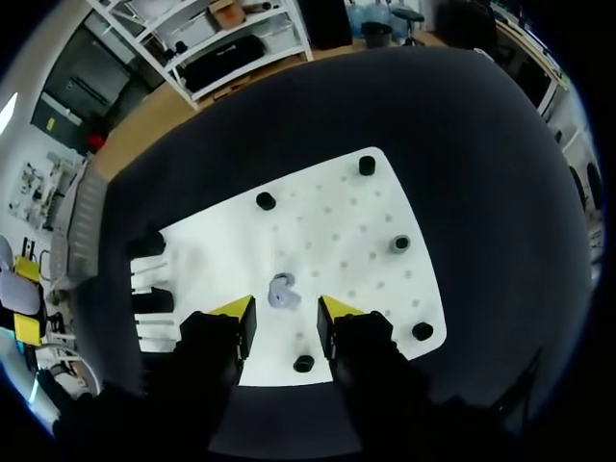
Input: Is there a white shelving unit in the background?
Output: Yes, a white shelving unit stands in the background.
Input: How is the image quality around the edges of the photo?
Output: Dark and distorted, like a fisheye lens.
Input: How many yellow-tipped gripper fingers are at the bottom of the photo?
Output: There are two yellow-tipped gripper fingers.
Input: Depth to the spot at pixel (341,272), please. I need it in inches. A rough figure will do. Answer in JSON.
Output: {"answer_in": 5}
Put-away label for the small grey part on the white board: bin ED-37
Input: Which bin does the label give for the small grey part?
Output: The label gives bin ED-37 for the small grey part.
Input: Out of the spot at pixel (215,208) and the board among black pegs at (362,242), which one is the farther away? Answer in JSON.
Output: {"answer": "spot at pixel (215,208)"}
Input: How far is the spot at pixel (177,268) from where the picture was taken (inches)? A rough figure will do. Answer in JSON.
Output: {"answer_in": 7}
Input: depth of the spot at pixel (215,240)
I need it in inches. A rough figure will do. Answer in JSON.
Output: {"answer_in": 7}
